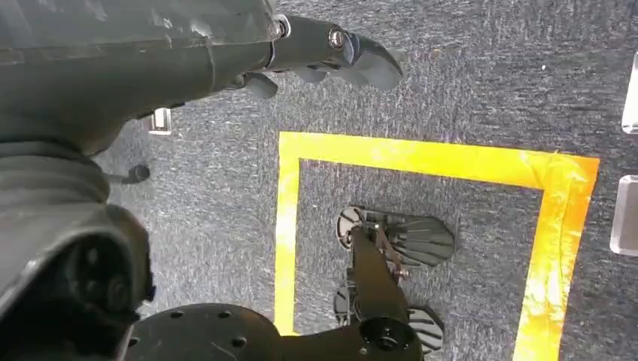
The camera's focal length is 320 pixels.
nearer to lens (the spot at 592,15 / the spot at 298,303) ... The spot at 592,15
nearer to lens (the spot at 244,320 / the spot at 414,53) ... The spot at 244,320
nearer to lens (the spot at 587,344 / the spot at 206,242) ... The spot at 587,344
